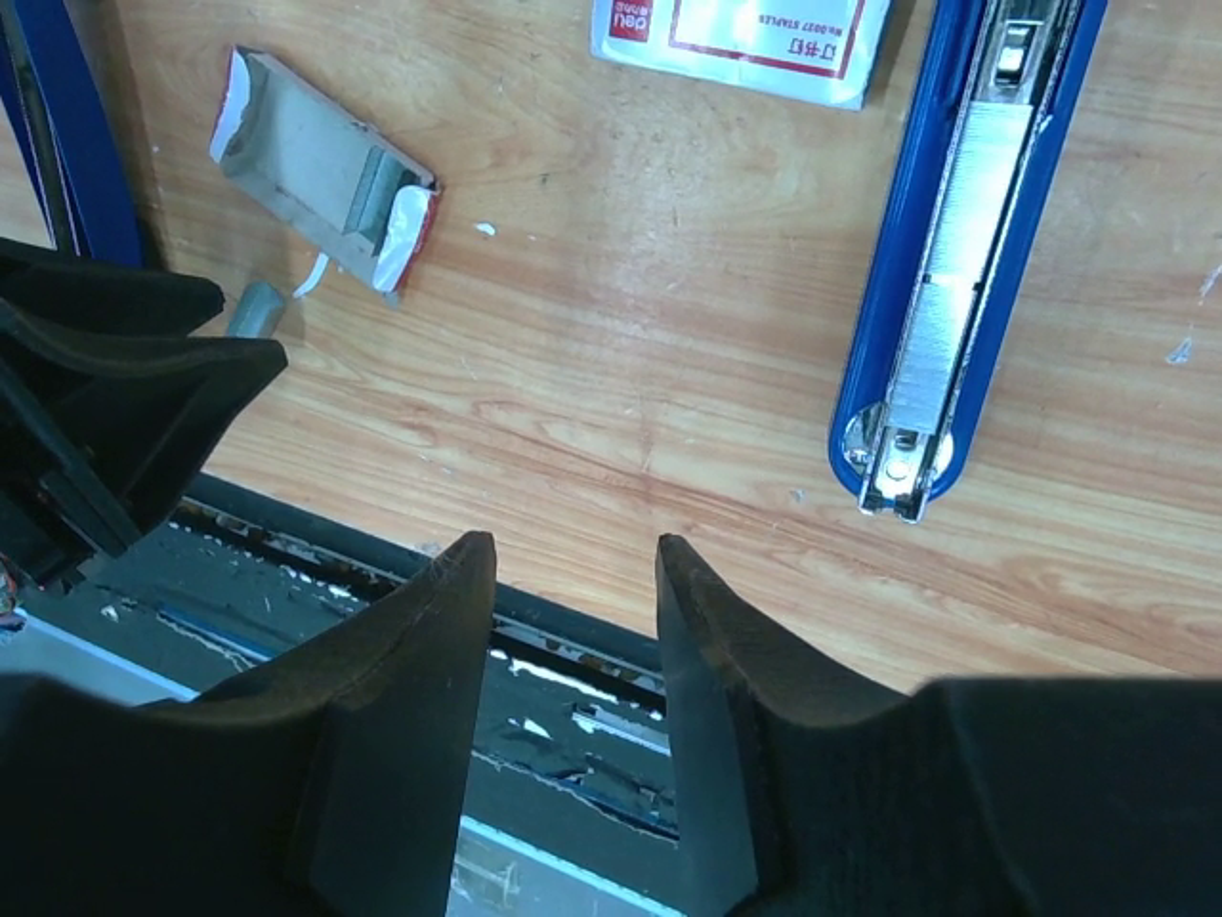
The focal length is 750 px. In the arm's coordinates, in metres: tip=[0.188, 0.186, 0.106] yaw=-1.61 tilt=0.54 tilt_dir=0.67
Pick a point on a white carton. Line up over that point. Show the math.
White carton: pixel (799, 48)
Going straight down, the gripper lands at: (697, 388)
Error right in the picture ≈ 0.022 m
Error up in the picture ≈ 0.092 m
Picture right, in the arm's axes = (cos(yaw), sin(yaw)) = (cos(-1.61), sin(-1.61)) = (-0.039, -0.999)
Picture up, in the arm's axes = (-sin(yaw), cos(yaw)) = (0.999, -0.039)
Move = error right × picture right + error up × picture up = 0.022 × (-0.039, -0.999) + 0.092 × (0.999, -0.039) = (0.091, -0.026) m
New position = tip + move = (0.188, 0.186) + (0.091, -0.026) = (0.279, 0.160) m
Length of the move = √(0.091² + (-0.026)²) = 0.095 m
Lined up before moving (within 0.02 m)? 0.095 ≥ 0.02, so no
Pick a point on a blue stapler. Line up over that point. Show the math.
Blue stapler: pixel (1003, 71)
Going straight down, the gripper lands at: (697, 388)
Error right in the picture ≈ 0.065 m
Error up in the picture ≈ 0.088 m
Picture right, in the arm's axes = (cos(yaw), sin(yaw)) = (cos(-1.61), sin(-1.61)) = (-0.039, -0.999)
Picture up, in the arm's axes = (-sin(yaw), cos(yaw)) = (0.999, -0.039)
Move = error right × picture right + error up × picture up = 0.065 × (-0.039, -0.999) + 0.088 × (0.999, -0.039) = (0.085, -0.068) m
New position = tip + move = (0.188, 0.186) + (0.085, -0.068) = (0.273, 0.118) m
Length of the move = √(0.085² + (-0.068)²) = 0.109 m
Lined up before moving (within 0.02 m)? 0.109 ≥ 0.02, so no
